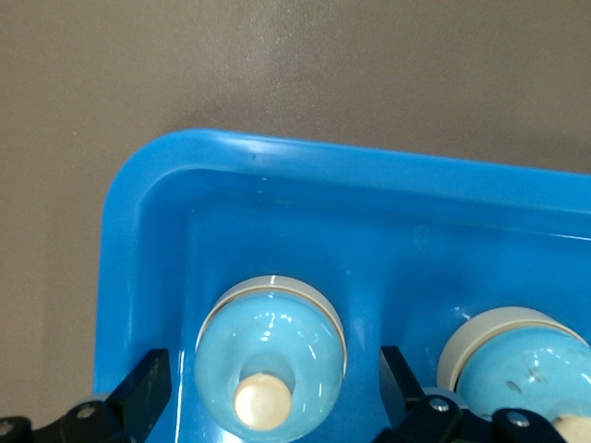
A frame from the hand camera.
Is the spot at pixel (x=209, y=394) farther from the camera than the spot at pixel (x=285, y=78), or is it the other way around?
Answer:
the spot at pixel (x=285, y=78)
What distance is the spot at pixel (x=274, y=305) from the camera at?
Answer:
128 mm
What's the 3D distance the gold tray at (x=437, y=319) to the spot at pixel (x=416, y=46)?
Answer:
not visible
